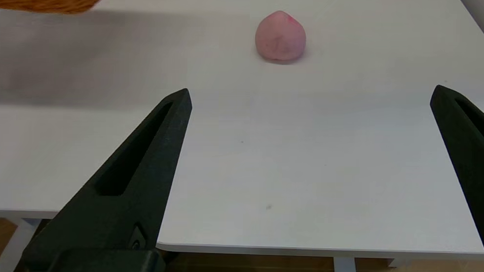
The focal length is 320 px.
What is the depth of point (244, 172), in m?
0.281
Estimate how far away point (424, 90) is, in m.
0.352
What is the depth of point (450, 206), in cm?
25.6
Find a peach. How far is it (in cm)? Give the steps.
Position in the image: (279, 36)
Opposite edges: (278, 63), (283, 11)
Apparent size = √((283 - 278)² + (63 - 11)²) = 52 px
Real size ≈ 6.3 cm
Distance from the camera = focal length × real size / apparent size = 320 × 6.3 / 52 = 38.8 cm
